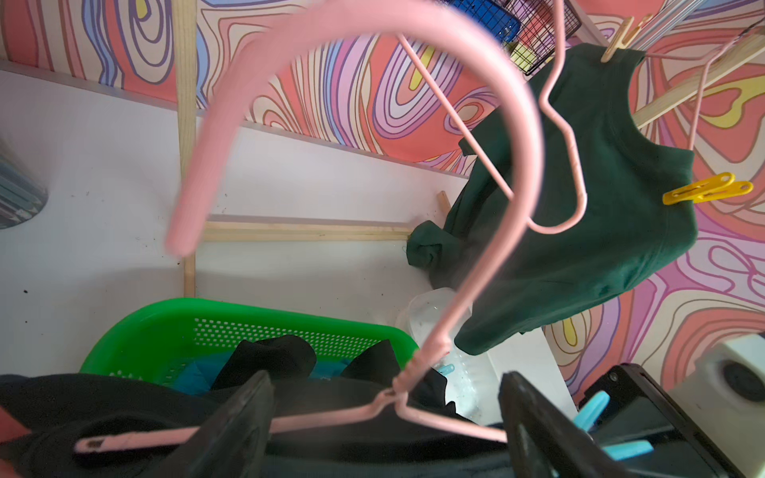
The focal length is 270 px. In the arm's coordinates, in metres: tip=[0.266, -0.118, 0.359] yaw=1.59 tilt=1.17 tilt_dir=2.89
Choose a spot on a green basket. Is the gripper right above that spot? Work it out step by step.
Green basket: at (176, 331)
Spot straight below the gripper: (241, 424)
Offset right in the image ≈ -0.096 m
Offset up in the image ≈ 0.077 m
Image right, in the arm's axes = (cos(yaw), sin(yaw)) = (cos(1.59), sin(1.59)) = (-0.019, 1.000)
Image up, in the arm's axes = (-sin(yaw), cos(yaw)) = (-1.000, -0.019)
Move = offset right * image right + offset up * image up = -0.096 * (-0.019, 1.000) + 0.077 * (-1.000, -0.019) = (-0.075, -0.097) m
Target = tip + move = (0.266, -0.118) + (-0.075, -0.097) = (0.191, -0.215) m
Distance to move = sqrt((-0.075)^2 + (-0.097)^2) = 0.123 m
Lined up (within 0.02 m)? 0.123 >= 0.02, so no
